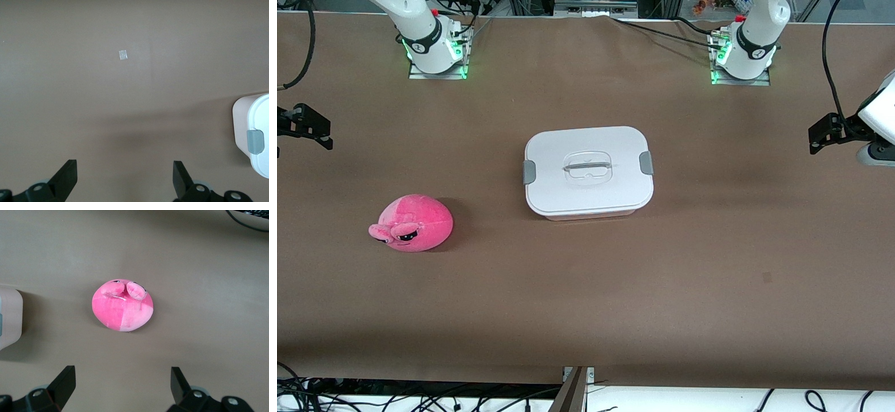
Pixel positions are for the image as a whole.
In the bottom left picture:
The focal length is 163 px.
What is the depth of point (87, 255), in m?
0.559
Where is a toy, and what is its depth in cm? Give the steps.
Pixel: (122, 305)
Endpoints: (102, 285), (142, 325)
Span in the image = √((142 - 102)² + (325 - 285)²) = 57 px
Real span ≈ 16.4 cm
Depth = focal length · real span / span in the image = 163 · 16.4 / 57 = 46.9 cm
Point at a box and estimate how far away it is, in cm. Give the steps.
Pixel: (8, 319)
Endpoints: (11, 288), (11, 344)
Span in the image = 344 - 288 = 56 px
Real span ≈ 18.1 cm
Depth = focal length · real span / span in the image = 163 · 18.1 / 56 = 52.7 cm
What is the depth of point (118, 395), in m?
0.615
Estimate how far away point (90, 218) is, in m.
0.546
